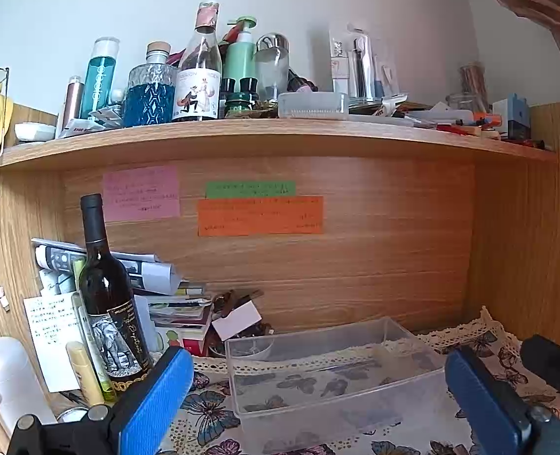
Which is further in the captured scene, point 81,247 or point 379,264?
point 379,264

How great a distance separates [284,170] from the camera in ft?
1.596

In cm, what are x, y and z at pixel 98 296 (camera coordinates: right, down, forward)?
(-20.9, 7.1, 29.5)

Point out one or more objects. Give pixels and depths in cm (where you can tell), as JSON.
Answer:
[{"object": "crowded shelf", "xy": [270, 136], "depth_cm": 28.8}, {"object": "wine bottle", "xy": [110, 299], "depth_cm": 30.1}, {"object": "clear empty plastic bin", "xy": [334, 373]}, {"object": "white bottle", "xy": [6, 378]}]

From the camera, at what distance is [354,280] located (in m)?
0.524

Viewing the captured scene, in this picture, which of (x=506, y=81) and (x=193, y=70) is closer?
(x=193, y=70)

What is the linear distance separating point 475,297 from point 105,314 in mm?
634

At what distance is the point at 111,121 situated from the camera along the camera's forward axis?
11.59 inches

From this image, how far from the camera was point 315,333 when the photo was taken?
41.6cm

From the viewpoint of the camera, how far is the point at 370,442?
0.879 ft

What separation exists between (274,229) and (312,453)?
34.1cm

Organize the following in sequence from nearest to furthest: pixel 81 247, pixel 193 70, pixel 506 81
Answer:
pixel 193 70
pixel 81 247
pixel 506 81

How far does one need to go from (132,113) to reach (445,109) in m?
0.405

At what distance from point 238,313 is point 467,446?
1.196 ft

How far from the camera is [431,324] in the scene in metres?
0.549

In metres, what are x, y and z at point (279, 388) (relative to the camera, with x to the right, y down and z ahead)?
(-0.006, 0.226, 0.387)

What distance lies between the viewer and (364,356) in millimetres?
451

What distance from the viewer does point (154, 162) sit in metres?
0.461
